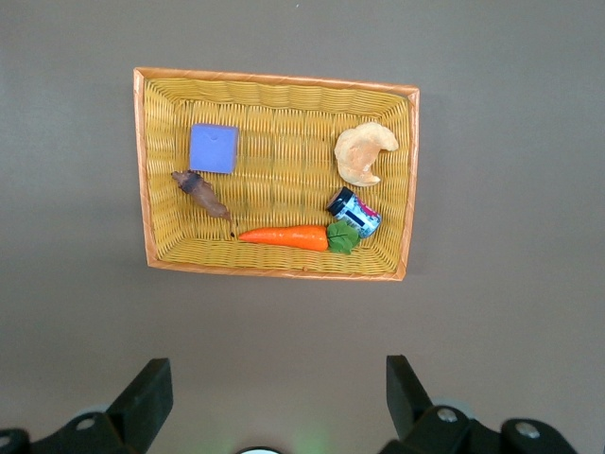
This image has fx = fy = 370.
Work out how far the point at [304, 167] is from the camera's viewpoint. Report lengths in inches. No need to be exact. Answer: 23
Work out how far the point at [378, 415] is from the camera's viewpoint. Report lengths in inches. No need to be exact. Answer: 27
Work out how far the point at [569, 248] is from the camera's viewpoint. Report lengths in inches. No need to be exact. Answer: 25
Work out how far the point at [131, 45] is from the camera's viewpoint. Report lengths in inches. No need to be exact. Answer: 21
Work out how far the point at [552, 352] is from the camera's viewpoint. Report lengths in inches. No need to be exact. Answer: 26
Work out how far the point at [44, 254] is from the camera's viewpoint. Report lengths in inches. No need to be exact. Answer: 24
